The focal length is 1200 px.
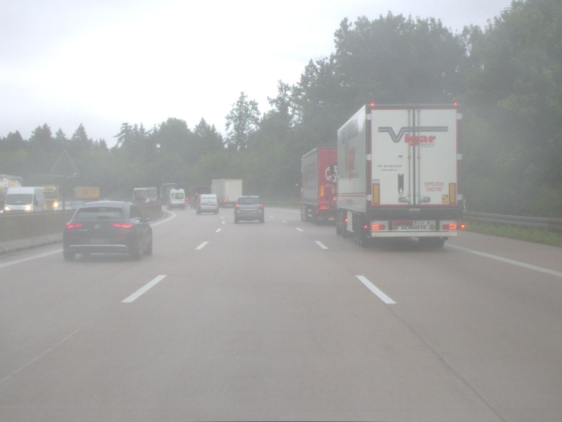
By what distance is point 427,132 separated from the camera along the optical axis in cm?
3156

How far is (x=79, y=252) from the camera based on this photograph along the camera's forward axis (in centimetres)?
2611

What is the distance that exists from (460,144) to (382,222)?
113 inches

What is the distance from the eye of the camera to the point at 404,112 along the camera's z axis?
31.5 m

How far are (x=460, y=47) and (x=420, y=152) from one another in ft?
9.47

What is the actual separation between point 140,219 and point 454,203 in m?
9.26

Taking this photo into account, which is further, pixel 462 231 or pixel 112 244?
pixel 462 231

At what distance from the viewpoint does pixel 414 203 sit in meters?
31.5

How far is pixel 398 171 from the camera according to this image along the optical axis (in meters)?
31.6

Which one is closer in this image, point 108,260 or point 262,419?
point 262,419

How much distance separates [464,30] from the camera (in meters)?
31.3

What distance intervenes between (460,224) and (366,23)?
575 centimetres

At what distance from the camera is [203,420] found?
8.28m

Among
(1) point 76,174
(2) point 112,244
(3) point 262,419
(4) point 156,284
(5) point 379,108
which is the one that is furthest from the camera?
(1) point 76,174

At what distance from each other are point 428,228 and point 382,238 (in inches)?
48.6

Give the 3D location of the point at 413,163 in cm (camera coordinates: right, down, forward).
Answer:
(347, -124, 3156)

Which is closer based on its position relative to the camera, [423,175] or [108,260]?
[108,260]

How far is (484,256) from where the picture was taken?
31487 millimetres

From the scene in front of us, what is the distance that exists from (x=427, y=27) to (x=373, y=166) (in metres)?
3.85

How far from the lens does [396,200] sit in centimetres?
3151

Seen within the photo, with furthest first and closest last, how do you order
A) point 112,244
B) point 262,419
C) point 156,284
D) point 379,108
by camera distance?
point 379,108 > point 112,244 > point 156,284 > point 262,419

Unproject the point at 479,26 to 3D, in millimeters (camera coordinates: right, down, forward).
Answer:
(5146, -4741, 31130)

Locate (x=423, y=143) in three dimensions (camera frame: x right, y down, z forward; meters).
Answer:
(3.72, -1.76, 31.53)
